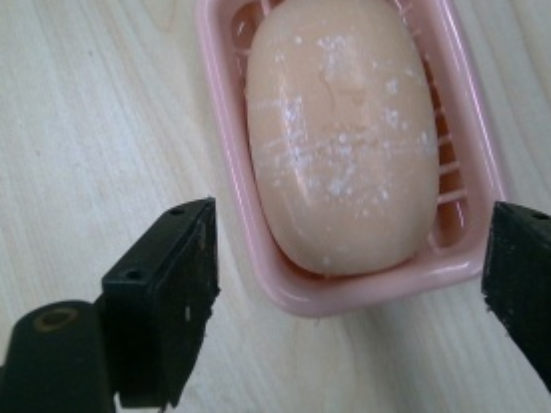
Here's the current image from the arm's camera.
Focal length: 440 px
What's the camera's distance to pixel 54,234? Roughly is fine.
Roughly 18 centimetres

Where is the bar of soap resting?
The bar of soap is resting in the slotted dish.

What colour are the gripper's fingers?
The gripper's fingers are black.

Which object lies further away from the lens, the pink soap dish seen at 460,106 or pixel 12,140?
Pixel 12,140

What's the camera depth reading for pixel 310,50? Roughly is fine.
Roughly 13 centimetres

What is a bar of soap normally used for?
A bar of soap is normally used for washing hands or the body.

Where along the depth axis is pixel 296,308, counting from the camera? Roughly is fine.
Roughly 14 centimetres

